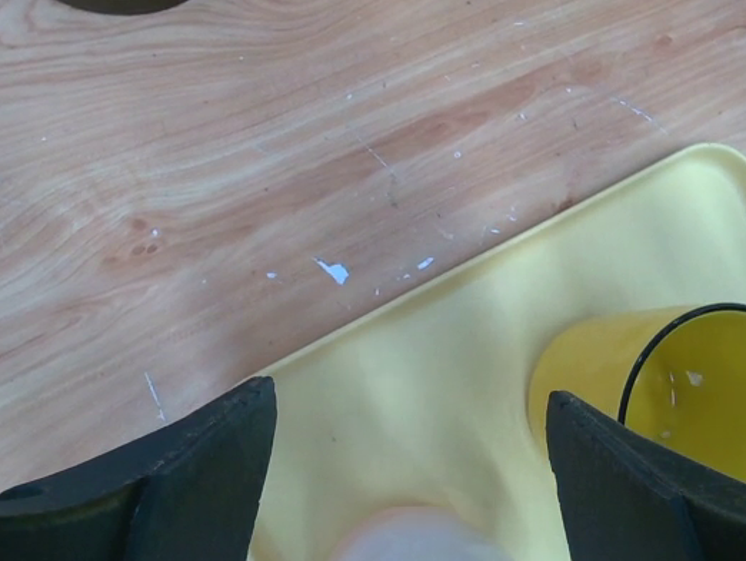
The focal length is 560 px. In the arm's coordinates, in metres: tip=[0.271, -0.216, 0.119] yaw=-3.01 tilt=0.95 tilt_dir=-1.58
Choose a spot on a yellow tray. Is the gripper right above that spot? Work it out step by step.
Yellow tray: at (400, 408)
Going straight down, the gripper lands at: (364, 384)
Error right in the picture ≈ 0.018 m
Error up in the picture ≈ -0.010 m
Picture right, in the arm's axes = (cos(yaw), sin(yaw)) = (cos(-3.01), sin(-3.01)) = (-0.991, -0.131)
Picture up, in the arm's axes = (-sin(yaw), cos(yaw)) = (0.131, -0.991)
Move = error right × picture right + error up × picture up = 0.018 × (-0.991, -0.131) + (-0.010) × (0.131, -0.991) = (-0.019, 0.008) m
Goal = tip + move = (0.271, -0.216) + (-0.019, 0.008) = (0.252, -0.208) m
Length of the move = √((-0.019)² + 0.008²) = 0.021 m
Lined up (within 0.02 m)? 0.021 ≥ 0.02, so no
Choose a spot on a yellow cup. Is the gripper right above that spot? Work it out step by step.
Yellow cup: at (715, 381)
Going straight down, the gripper lands at: (364, 384)
Error right in the picture ≈ 0.155 m
Error up in the picture ≈ 0.006 m
Picture right, in the arm's axes = (cos(yaw), sin(yaw)) = (cos(-3.01), sin(-3.01)) = (-0.991, -0.131)
Picture up, in the arm's axes = (-sin(yaw), cos(yaw)) = (0.131, -0.991)
Move = error right × picture right + error up × picture up = 0.155 × (-0.991, -0.131) + 0.006 × (0.131, -0.991) = (-0.153, -0.026) m
Goal = tip + move = (0.271, -0.216) + (-0.153, -0.026) = (0.118, -0.242) m
Length of the move = √((-0.153)² + (-0.026)²) = 0.155 m
Lined up (within 0.02 m)? 0.155 ≥ 0.02, so no
